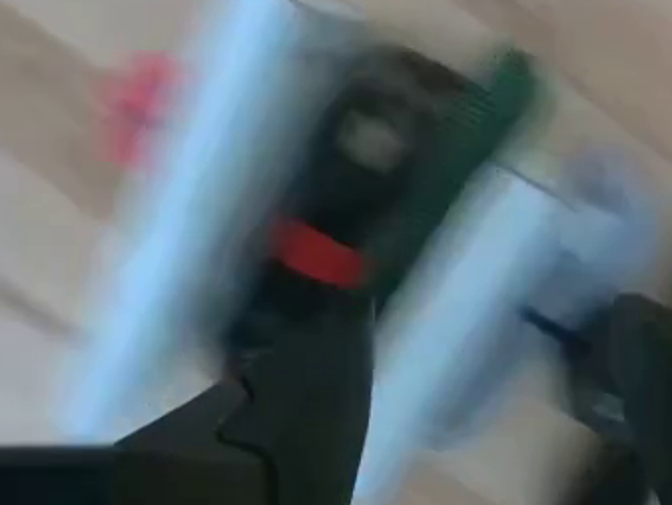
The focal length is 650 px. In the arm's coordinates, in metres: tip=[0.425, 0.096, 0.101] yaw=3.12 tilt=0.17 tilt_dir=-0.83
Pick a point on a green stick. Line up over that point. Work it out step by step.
Green stick: pixel (473, 122)
Going straight down, the gripper lands at: (501, 266)
Offset right in the picture ≈ -0.010 m
Offset up in the picture ≈ 0.021 m
Picture right, in the arm's axes = (cos(yaw), sin(yaw)) = (cos(3.12), sin(3.12)) = (-1.000, 0.022)
Picture up, in the arm's axes = (-sin(yaw), cos(yaw)) = (-0.022, -1.000)
Move = offset right × picture right + offset up × picture up = -0.010 × (-1.000, 0.022) + 0.021 × (-0.022, -1.000) = (0.010, -0.021) m
Goal = tip + move = (0.425, 0.096) + (0.010, -0.021) = (0.435, 0.075) m
Length of the move = √(0.010² + (-0.021)²) = 0.023 m
Lined up before moving (within 0.02 m)? 0.023 ≥ 0.02, so no
